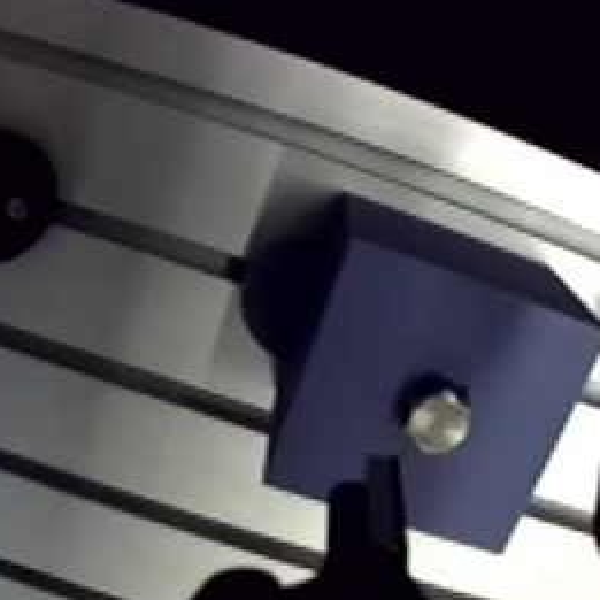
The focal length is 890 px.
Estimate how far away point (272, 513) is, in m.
0.330
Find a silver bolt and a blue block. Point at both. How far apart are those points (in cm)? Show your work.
Silver bolt: at (440, 412), depth: about 23.1 cm
Blue block: at (391, 304), depth: about 22.7 cm
Difference in the image plane: about 3.1 cm
Depth difference = 23.1 - 22.7 = 0.4 cm
Distance = sqrt(difference in the image plane^2 + depth difference^2) = sqrt(3.1^2 + 0.4^2) = 3.1 cm
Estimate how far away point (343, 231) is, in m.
0.238
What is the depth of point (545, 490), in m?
0.328
